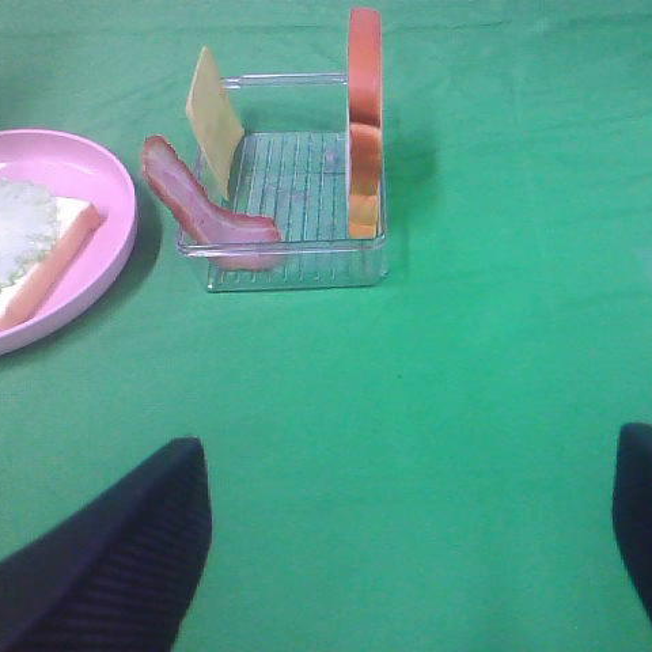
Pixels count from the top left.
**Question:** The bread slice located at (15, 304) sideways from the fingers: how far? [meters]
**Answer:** For the bread slice located at (15, 304): 0.24 meters to the left.

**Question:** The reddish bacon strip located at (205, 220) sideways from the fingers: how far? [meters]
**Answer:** For the reddish bacon strip located at (205, 220): 0.12 meters to the left.

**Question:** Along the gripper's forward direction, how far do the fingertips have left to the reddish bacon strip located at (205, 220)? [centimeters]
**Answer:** Looks like 33 centimeters.

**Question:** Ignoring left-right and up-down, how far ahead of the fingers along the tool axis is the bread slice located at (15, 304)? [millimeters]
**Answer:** Estimated 303 millimeters.

